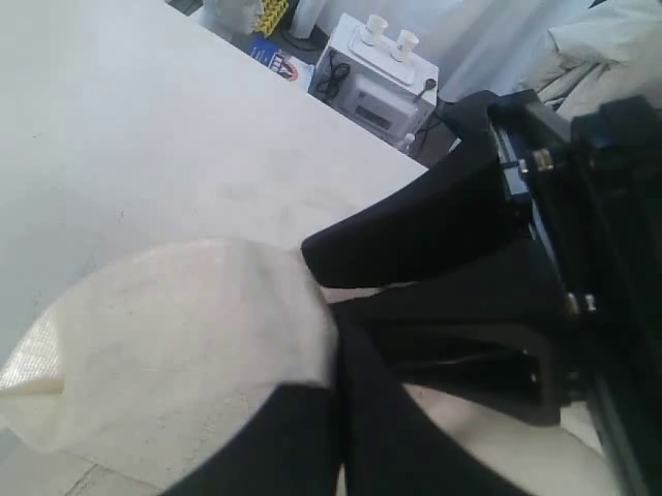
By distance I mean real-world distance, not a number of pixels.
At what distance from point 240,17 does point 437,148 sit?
1.462 meters

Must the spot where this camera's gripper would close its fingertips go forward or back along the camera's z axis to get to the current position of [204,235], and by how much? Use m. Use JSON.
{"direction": "forward", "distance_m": 0.328}

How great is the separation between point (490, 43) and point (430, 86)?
425 millimetres

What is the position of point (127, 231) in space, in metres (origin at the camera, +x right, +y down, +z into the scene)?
(-0.164, 0.006, 0.416)

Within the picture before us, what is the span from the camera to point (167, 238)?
1.405 ft

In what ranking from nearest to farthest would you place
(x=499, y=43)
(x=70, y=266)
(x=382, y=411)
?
(x=382, y=411) → (x=70, y=266) → (x=499, y=43)

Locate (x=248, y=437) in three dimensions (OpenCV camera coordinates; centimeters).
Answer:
(-1.1, 3.0, 7.3)

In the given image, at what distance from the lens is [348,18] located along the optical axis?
3.052 m

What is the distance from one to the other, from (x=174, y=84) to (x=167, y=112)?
52 millimetres

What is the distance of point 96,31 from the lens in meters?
0.565

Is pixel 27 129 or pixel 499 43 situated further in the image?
pixel 499 43

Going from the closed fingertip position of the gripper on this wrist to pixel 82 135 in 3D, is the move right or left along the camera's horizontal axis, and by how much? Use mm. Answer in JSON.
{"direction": "left", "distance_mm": 223}

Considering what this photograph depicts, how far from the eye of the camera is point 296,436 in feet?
0.237

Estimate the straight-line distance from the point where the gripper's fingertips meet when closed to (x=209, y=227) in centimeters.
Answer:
35.4

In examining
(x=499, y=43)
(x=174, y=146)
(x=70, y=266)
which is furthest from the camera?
(x=499, y=43)

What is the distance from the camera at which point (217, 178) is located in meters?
0.499

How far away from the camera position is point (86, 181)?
1.408 ft

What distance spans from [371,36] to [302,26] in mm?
576

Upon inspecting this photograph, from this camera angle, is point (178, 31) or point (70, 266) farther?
point (178, 31)

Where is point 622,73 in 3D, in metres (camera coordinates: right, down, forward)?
(0.675, -0.349, 1.188)

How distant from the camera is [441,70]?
3.168 meters

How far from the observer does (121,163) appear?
0.458m

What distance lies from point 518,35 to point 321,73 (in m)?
1.125

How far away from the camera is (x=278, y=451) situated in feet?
0.224

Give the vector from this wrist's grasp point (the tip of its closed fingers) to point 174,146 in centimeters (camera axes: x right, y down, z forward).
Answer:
(-15.4, -10.9, 38.2)

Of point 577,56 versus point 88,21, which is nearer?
point 88,21
